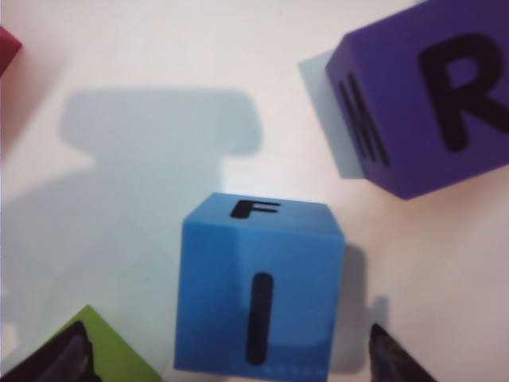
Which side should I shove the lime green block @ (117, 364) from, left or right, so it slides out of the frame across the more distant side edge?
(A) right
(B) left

B

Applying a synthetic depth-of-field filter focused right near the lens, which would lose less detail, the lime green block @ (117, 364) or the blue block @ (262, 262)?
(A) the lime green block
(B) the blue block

B

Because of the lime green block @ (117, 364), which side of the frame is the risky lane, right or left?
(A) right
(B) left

B

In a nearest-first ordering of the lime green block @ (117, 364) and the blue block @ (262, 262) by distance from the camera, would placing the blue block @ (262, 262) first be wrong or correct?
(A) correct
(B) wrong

A

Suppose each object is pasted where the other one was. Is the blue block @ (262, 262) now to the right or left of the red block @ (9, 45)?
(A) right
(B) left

B

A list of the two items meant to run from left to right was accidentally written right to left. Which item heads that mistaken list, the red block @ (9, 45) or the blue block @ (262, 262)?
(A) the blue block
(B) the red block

A

